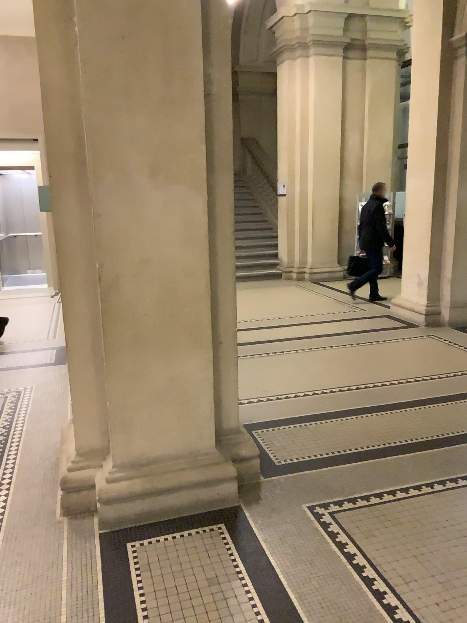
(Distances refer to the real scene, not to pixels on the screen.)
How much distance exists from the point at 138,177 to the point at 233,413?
139 centimetres

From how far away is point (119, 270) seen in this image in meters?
2.43

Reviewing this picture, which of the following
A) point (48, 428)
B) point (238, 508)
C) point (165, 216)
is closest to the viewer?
point (165, 216)

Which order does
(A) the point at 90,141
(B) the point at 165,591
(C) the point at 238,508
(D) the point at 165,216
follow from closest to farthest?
(B) the point at 165,591, (A) the point at 90,141, (D) the point at 165,216, (C) the point at 238,508

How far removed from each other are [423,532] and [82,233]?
2.13m

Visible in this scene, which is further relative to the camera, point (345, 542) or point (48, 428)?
point (48, 428)

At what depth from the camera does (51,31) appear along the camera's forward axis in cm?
227

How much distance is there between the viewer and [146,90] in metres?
2.30

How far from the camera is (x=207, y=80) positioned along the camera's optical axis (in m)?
2.56

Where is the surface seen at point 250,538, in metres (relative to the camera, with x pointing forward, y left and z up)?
(2.44, -0.08, -1.10)

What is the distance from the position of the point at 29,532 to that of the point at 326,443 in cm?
182

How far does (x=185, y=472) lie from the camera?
8.71 feet

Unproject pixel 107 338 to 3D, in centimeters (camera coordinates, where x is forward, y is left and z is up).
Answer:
(252, 61, -16)

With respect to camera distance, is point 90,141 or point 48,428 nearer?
point 90,141

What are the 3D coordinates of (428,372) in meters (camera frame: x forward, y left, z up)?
(4.59, -1.74, -0.60)

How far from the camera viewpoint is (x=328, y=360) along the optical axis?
4984mm

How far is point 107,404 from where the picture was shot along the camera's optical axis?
2.63 m

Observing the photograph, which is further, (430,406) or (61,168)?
(430,406)

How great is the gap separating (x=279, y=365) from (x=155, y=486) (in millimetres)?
2445

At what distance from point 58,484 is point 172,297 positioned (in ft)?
4.03

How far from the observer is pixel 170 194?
245 centimetres

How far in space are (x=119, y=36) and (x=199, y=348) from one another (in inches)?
58.0

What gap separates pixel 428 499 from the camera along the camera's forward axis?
274 cm
